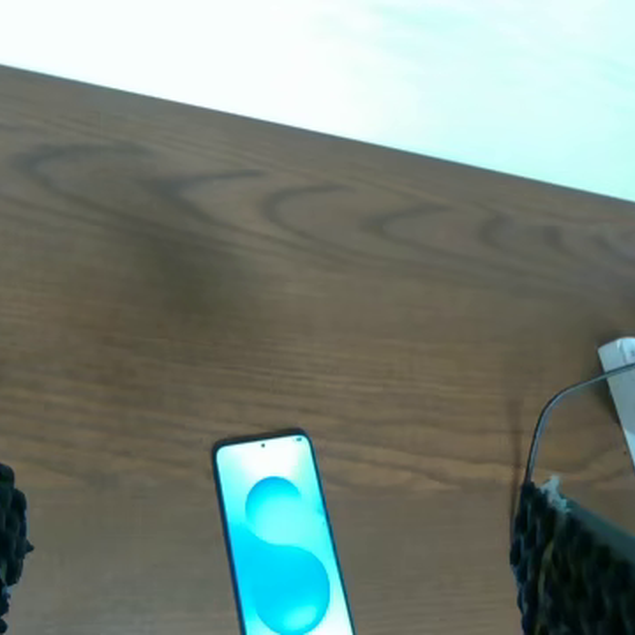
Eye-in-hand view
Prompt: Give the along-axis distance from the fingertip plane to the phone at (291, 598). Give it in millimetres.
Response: 188 millimeters

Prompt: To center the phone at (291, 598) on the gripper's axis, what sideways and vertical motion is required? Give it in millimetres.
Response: 12 millimeters to the right; 262 millimeters down

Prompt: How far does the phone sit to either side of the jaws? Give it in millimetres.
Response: 12 millimeters to the right

